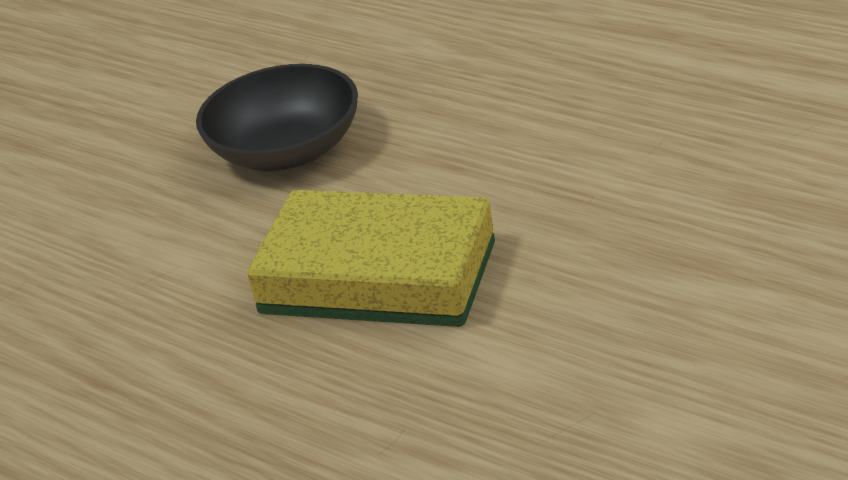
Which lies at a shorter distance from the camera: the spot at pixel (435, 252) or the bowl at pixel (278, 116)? The spot at pixel (435, 252)
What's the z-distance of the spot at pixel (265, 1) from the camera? Roughly 99.0 cm
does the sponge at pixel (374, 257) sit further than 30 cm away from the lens Yes
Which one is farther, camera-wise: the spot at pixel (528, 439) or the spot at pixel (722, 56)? The spot at pixel (722, 56)
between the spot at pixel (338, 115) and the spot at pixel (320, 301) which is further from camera The spot at pixel (338, 115)
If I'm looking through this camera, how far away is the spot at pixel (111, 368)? Roughly 71.2 cm
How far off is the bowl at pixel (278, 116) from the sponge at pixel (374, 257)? Roughly 18.4 cm
